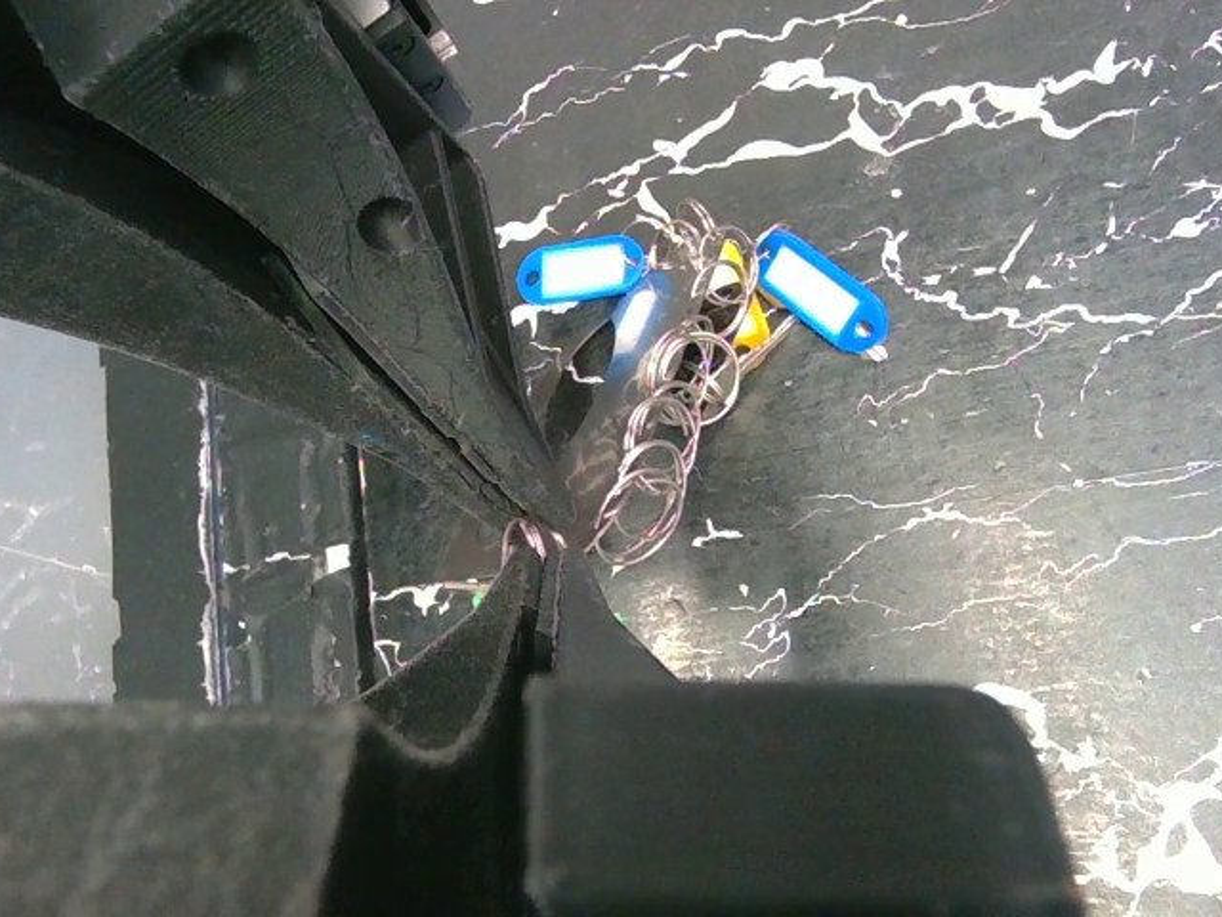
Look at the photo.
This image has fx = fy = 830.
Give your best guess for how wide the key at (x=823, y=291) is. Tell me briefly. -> The key at (x=823, y=291): about 2.0 cm.
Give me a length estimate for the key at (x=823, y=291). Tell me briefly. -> Approximately 4.7 cm.
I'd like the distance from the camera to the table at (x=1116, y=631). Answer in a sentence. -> That's 22.8 cm.
